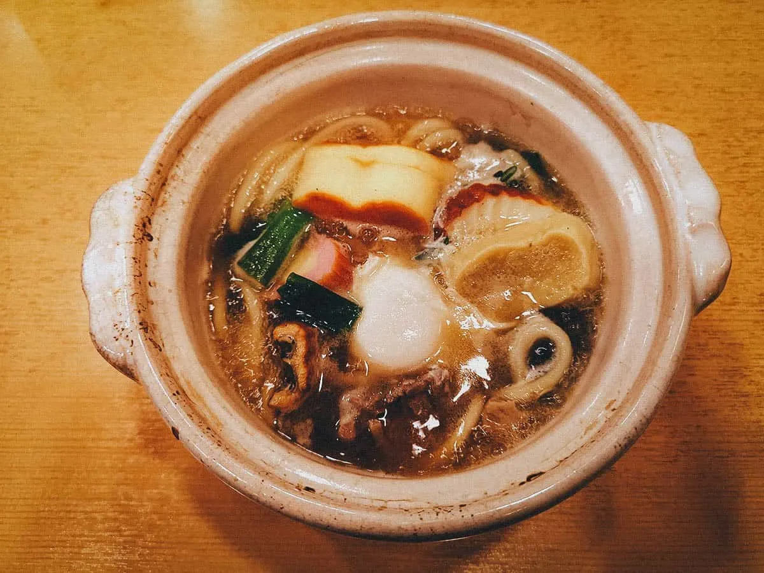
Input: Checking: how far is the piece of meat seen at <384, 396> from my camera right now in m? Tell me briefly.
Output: It's roughly 0.198 meters from the lens.
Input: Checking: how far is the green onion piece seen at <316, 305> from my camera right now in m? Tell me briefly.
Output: It's roughly 0.207 meters from the lens.
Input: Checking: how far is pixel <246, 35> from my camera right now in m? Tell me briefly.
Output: It's roughly 0.293 meters from the lens.
